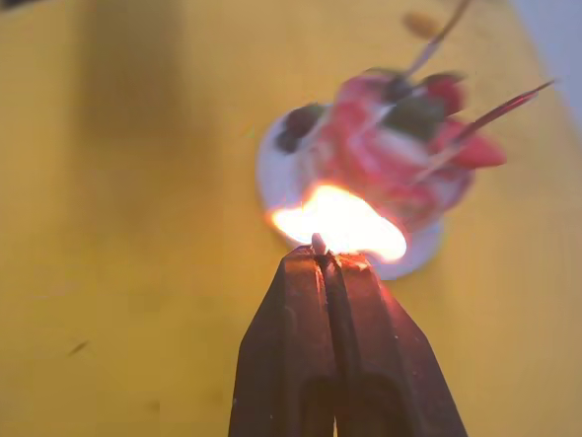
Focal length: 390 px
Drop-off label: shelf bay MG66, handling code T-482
Question: Estimate how far from the lens the spot located at x=320, y=245 is. Use inches.
Answer: Close to 3.6 in.

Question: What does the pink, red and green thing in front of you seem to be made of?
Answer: Fruit and cream, or an imitation

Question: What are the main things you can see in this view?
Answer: Bright flame, dark gripper jaws, fruity dessert-like item, white dish, yellow surface

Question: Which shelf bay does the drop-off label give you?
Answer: MG66

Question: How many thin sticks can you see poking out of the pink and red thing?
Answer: There are two thin sticks poking out.

